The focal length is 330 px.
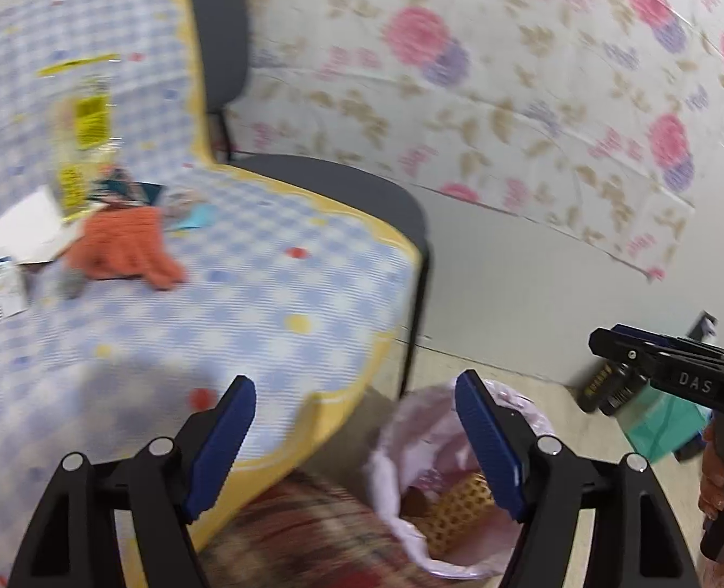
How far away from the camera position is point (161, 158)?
1.306 feet

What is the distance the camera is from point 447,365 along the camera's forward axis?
805mm

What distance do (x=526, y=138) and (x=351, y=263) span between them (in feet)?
1.399

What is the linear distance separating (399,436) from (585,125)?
0.574 metres

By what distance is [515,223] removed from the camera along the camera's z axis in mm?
576

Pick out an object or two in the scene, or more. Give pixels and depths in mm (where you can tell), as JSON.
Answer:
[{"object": "clear yellow wrapper", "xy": [83, 143]}, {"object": "orange glove", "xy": [126, 251], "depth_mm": 208}, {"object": "checkered cloth", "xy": [226, 310], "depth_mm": 215}]

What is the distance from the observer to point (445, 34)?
16.04 inches

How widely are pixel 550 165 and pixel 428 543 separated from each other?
0.648 m

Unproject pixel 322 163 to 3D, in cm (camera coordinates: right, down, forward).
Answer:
(-5.5, -18.6, 44.6)

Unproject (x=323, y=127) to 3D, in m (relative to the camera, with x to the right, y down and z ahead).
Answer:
(-0.070, -0.310, 0.565)

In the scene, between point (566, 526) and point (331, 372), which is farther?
point (331, 372)

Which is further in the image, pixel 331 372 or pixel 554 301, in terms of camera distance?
pixel 554 301

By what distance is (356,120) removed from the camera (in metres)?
0.542

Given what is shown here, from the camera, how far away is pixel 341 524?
158 mm

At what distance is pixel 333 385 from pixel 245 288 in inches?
3.73

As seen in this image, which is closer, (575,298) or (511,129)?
(511,129)

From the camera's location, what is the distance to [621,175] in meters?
0.447

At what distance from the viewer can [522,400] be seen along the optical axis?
41.6cm
